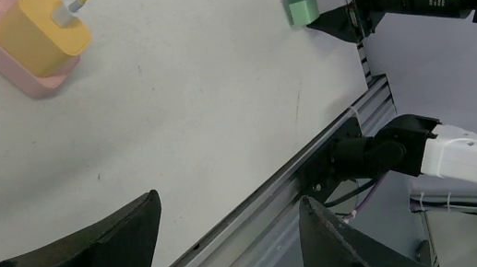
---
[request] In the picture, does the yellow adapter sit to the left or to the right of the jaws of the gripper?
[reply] left
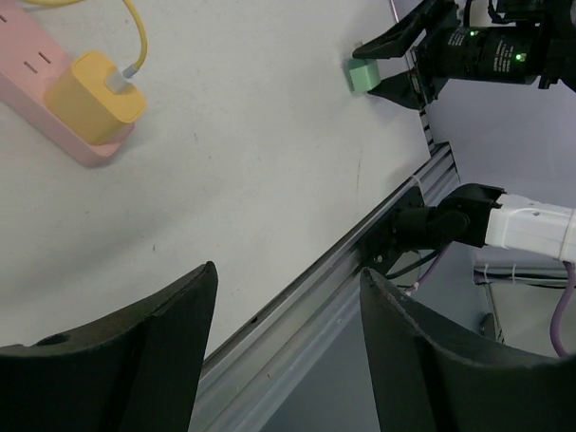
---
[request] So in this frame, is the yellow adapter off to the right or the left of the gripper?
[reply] left
